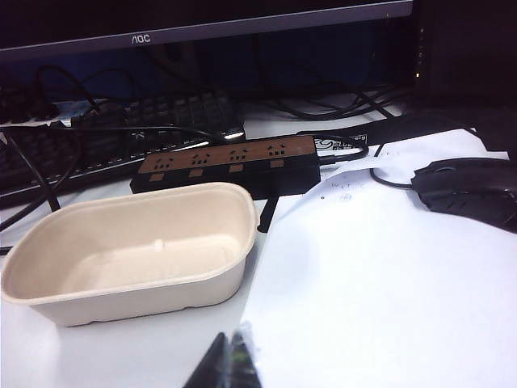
- forward distance from the gripper tips along the tool axis to the power strip seen at [279, 166] (centimeters): 26.4
- the power strip seen at [279, 166] side-to-side offset relative to the gripper (centimeters): 1.9 right
